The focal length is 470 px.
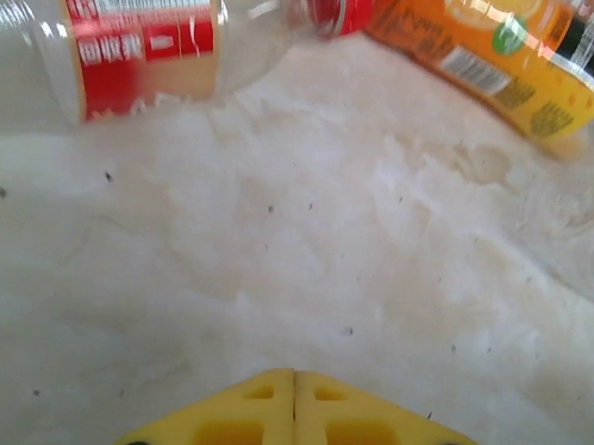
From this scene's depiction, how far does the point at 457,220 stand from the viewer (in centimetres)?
22.9

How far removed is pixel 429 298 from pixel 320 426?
148mm

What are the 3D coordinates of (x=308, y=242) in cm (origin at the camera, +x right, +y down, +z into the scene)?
(0.5, 0.8, 19.2)

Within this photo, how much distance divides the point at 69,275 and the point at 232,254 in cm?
5.7

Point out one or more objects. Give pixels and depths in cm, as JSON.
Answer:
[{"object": "orange bottle", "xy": [501, 36], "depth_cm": 21.3}]

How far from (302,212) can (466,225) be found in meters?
0.088

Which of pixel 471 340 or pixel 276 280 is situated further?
pixel 471 340

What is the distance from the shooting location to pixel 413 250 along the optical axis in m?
0.212

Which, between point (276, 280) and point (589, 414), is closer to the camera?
point (276, 280)

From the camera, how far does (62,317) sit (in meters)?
0.147

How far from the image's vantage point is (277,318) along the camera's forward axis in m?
0.176

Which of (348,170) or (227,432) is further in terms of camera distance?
(348,170)

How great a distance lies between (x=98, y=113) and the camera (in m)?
0.157

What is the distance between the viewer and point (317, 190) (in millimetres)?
202

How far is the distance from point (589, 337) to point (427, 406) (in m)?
0.110

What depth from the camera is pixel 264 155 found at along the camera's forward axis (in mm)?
198

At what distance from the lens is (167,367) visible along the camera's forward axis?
154 millimetres

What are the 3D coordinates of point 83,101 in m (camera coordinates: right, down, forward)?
(-0.069, -0.039, 0.149)
